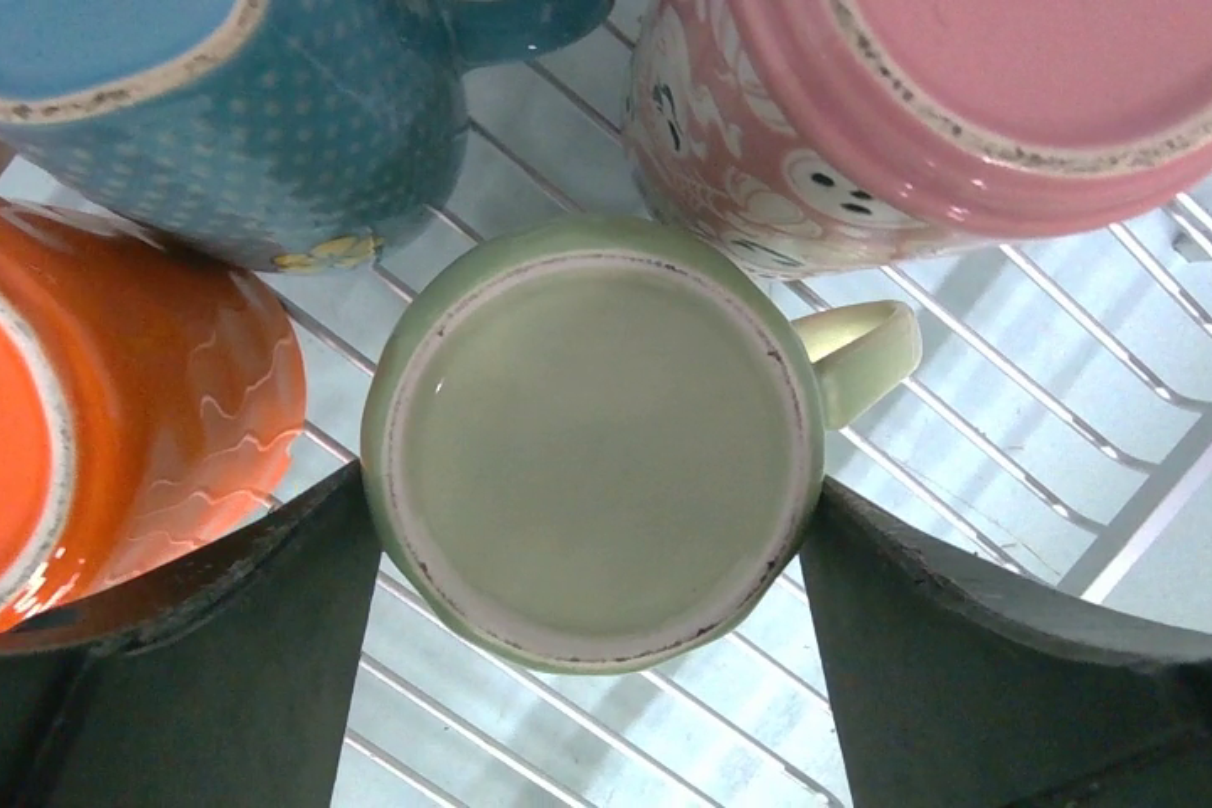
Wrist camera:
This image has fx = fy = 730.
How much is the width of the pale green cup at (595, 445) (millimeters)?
Roughly 73 millimeters.

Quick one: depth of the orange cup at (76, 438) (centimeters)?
11.3 centimeters.

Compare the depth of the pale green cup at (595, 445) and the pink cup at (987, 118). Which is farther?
The farther one is the pale green cup.

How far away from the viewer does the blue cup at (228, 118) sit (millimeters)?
That's 102 millimeters.

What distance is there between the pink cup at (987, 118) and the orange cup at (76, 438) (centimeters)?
13.8 centimeters

